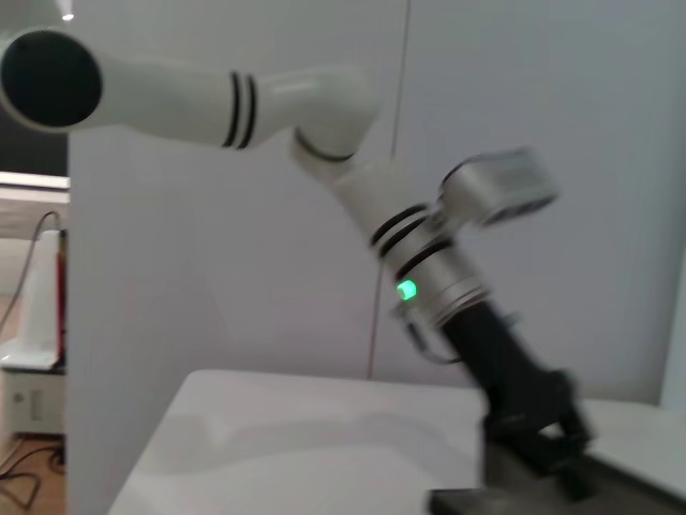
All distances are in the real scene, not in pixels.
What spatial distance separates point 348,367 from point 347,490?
0.256m

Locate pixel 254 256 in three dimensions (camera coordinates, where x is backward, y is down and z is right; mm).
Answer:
(-746, -3, -110)

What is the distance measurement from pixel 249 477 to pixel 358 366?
10.40 inches

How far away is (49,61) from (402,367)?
0.532 meters

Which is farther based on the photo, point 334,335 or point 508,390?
point 334,335

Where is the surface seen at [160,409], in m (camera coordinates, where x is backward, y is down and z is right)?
(-0.780, 0.179, -0.227)

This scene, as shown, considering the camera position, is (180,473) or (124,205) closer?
(180,473)

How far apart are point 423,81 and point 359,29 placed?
89 mm

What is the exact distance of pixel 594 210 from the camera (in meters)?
0.757

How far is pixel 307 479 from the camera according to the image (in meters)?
0.540

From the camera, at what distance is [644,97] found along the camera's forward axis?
2.400 feet

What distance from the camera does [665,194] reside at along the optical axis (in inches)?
29.71

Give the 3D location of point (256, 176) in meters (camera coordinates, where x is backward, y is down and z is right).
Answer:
(-0.727, -0.093, -0.105)

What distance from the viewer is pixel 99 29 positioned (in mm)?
692

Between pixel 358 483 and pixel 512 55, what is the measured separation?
477 mm

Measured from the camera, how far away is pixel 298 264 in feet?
2.459

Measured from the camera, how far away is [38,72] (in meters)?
0.366

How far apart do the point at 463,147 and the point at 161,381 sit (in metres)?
0.446

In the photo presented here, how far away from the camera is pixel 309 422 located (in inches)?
25.27

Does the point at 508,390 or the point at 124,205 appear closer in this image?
the point at 508,390

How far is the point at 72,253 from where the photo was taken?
2.416 feet
